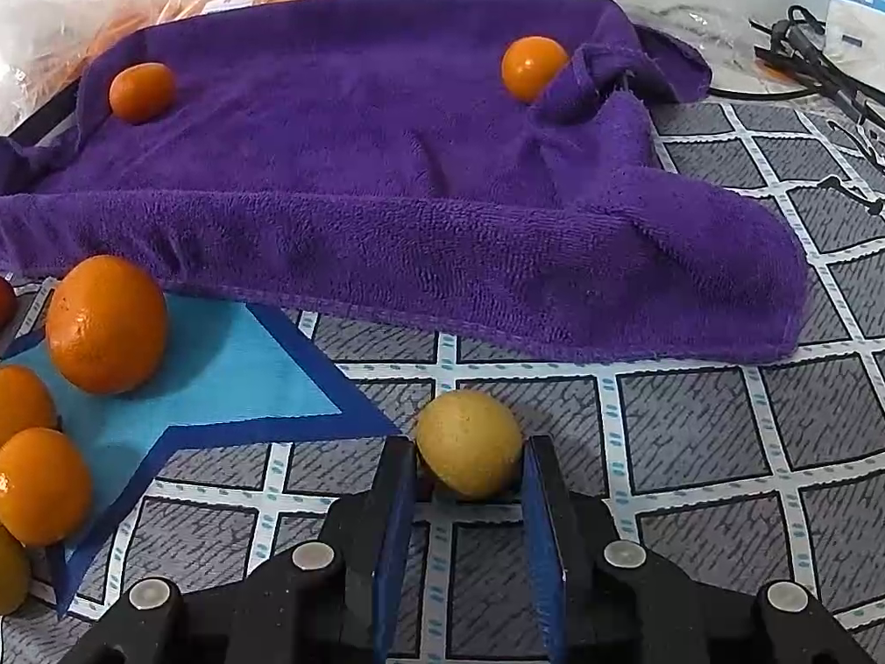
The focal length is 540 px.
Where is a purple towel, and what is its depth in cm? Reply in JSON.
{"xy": [371, 176], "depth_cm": 19.6}
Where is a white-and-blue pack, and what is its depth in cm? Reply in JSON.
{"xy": [883, 45], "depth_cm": 24.4}
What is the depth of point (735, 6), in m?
0.305
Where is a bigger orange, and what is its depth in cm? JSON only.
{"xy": [108, 325], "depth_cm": 12.6}
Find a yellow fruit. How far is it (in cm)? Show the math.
Pixel: (469, 443)
Opposite edges: (434, 398), (510, 488)
Size in pixels = √((510 - 434)² + (488 - 398)²) = 118 px
Physical size ≈ 2.5 cm
Distance = focal length · physical size / size in pixels = 540 · 2.5 / 118 = 11.4 cm
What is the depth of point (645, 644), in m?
0.056
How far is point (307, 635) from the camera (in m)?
0.061
